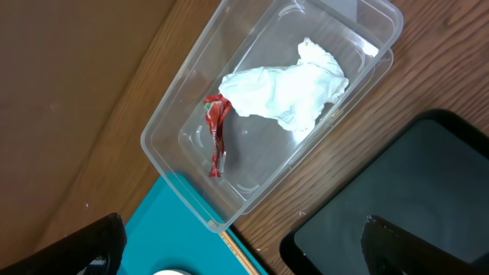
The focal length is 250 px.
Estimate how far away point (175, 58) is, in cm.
46.7
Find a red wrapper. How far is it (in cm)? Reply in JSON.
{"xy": [216, 103], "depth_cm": 39.8}
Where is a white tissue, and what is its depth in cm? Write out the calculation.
Pixel: (283, 94)
Endpoints: (240, 116), (341, 69)
Size in pixels = sqrt((341 - 240)^2 + (116 - 69)^2) = 111 px
Actual size: about 15.7 cm
Distance = focal length * actual size / size in pixels = 250 * 15.7 / 111 = 35.4 cm
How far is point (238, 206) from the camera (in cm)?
41.4
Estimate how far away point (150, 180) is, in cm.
50.8
